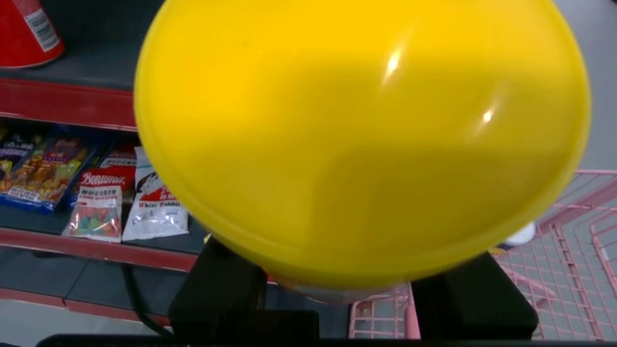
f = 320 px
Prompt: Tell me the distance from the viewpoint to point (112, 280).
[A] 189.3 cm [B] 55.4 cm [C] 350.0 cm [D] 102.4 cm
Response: D

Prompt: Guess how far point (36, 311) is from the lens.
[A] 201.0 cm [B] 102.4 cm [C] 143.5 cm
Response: B

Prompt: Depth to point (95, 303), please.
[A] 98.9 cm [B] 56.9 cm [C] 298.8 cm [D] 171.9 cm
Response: A

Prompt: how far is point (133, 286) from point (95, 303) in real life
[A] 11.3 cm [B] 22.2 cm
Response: A

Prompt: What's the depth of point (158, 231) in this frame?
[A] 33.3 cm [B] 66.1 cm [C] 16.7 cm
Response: B

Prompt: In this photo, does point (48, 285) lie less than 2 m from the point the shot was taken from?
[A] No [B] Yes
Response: B

